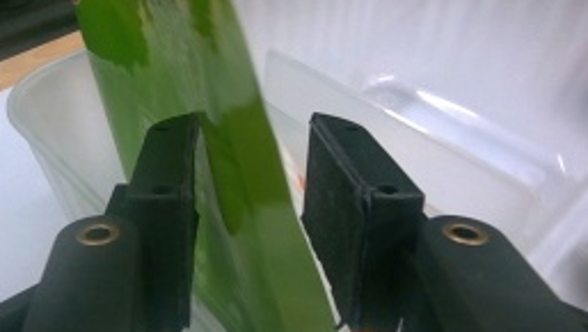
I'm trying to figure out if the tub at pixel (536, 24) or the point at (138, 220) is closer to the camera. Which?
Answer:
the point at (138, 220)
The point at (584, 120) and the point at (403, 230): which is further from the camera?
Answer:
the point at (584, 120)
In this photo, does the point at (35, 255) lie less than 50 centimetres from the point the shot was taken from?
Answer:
yes
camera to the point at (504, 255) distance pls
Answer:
about 8 centimetres
